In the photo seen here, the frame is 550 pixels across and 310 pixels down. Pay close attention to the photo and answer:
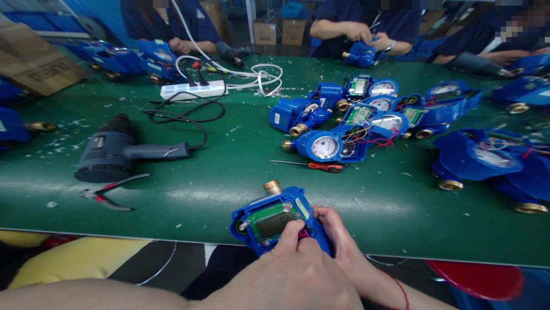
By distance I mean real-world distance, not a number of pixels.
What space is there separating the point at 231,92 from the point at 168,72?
26.2 cm

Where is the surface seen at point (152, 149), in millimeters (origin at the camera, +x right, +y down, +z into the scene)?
(-296, -22, 324)

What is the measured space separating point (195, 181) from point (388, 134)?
1.435 ft

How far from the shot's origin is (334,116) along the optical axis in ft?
1.49

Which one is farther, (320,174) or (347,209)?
(320,174)

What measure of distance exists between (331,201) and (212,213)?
0.810 ft

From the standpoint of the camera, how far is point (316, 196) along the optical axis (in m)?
0.30

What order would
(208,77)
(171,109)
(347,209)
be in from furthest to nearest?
1. (208,77)
2. (171,109)
3. (347,209)

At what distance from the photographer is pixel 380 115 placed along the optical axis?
335mm

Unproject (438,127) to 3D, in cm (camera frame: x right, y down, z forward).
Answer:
(45.5, -11.0, 38.9)

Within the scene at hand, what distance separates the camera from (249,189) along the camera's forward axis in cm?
30.7

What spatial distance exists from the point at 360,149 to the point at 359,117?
11.2 cm

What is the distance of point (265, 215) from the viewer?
6.53 inches

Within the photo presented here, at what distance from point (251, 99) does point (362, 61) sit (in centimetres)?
70.4

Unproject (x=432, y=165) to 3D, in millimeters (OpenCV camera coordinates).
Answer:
(388, 31, 343)

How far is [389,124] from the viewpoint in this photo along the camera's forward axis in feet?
1.11

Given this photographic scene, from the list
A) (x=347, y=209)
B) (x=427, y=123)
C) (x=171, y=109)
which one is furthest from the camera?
(x=171, y=109)

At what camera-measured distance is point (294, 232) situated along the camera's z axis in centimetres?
12.8

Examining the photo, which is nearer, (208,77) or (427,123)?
(427,123)

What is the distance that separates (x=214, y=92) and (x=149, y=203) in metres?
0.51

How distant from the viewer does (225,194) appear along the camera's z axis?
29.9 centimetres

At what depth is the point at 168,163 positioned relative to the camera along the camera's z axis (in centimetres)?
34.7

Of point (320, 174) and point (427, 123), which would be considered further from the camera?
point (427, 123)
